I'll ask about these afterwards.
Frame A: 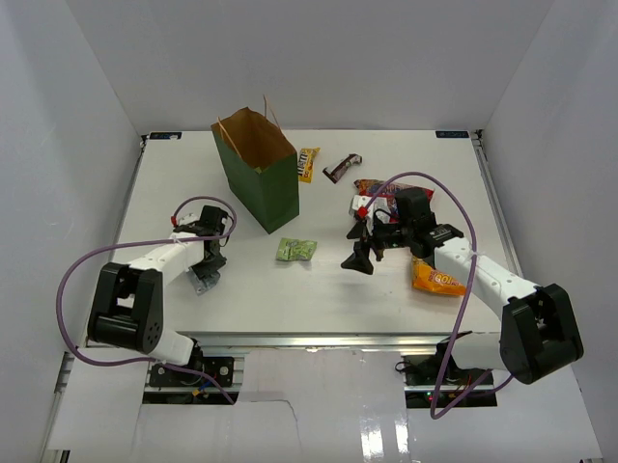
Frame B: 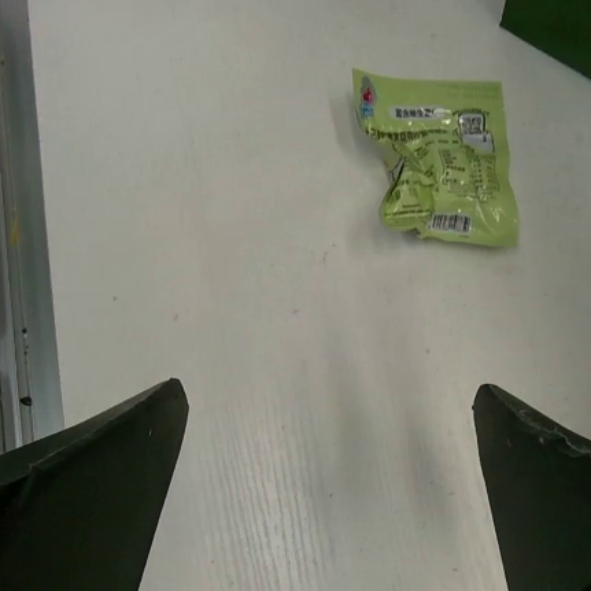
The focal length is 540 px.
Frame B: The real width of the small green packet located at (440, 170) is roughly seventy millimetres.
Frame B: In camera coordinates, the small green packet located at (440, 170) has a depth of two hundred seventy-three millimetres.
